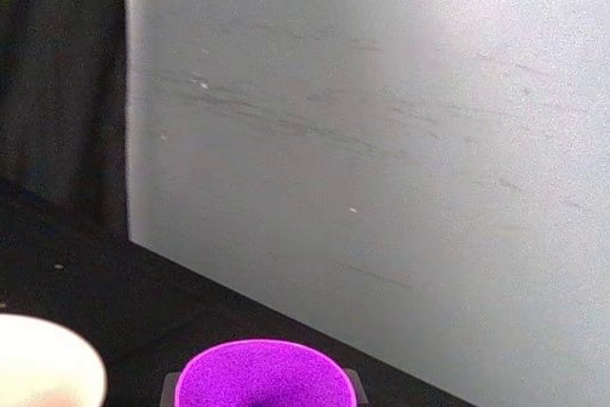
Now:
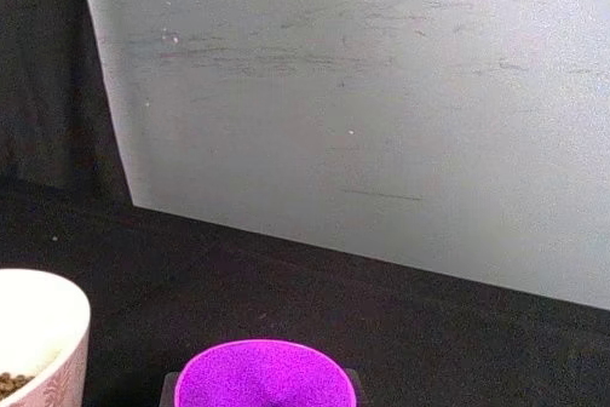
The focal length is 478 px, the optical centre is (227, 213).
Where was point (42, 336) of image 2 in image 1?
[48, 388]
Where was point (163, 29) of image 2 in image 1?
[194, 73]
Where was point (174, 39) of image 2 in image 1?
[203, 84]
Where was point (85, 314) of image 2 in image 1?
[99, 385]
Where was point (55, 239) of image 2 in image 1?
[59, 267]
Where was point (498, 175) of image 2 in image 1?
[481, 279]
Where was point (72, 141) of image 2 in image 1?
[84, 159]
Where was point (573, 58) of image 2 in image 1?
[566, 191]
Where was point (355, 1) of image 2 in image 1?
[379, 93]
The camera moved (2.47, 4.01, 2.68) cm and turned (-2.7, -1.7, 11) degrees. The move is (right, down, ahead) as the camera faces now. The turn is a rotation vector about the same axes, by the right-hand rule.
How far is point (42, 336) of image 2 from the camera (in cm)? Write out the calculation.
Same point in image 1: (48, 388)
Lens distortion: small
With the camera's turn undone = (48, 388) rotated by (2.7, 1.7, -11) degrees = (100, 390)
Disparity in x = 100 - 42 = 58 px
Pixels from centre = 100 - 227 = -127 px
Depth = (focal length * move right - pixels from centre * move ahead) / disparity = (478 * 2.47 - (-127) * 2.68) / 58 = (1180.66 - (-340.36)) / 58 = 1521.02 / 58 = 26.2 cm
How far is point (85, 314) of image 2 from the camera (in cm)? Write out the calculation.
Same point in image 1: (99, 385)
Lens distortion: small
With the camera's turn undone = (99, 385) rotated by (2.7, 1.7, -11) degrees = (148, 378)
Disparity in y = 378 - 314 = 64 px
Pixels from centre = 378 - 213 = 165 px
Depth = (focal length * move down - pixels from centre * move ahead) / disparity = (478 * 4.01 - 165 * 2.68) / 64 = (1916.78 - 442.2) / 64 = 1474.58 / 64 = 23.0 cm
